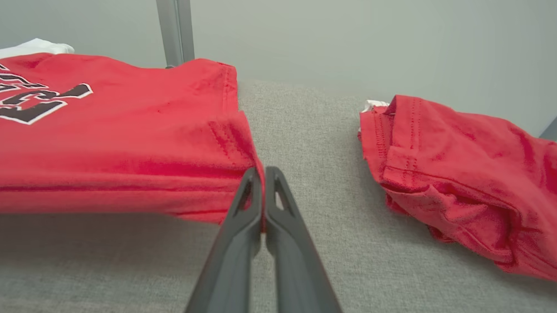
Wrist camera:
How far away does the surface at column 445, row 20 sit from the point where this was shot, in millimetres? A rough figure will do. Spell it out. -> Five hundred ninety-six millimetres.
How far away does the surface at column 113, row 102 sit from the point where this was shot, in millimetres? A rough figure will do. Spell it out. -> Two hundred five millimetres.
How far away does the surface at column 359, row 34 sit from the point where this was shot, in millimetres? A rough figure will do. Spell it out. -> Six hundred twenty millimetres.
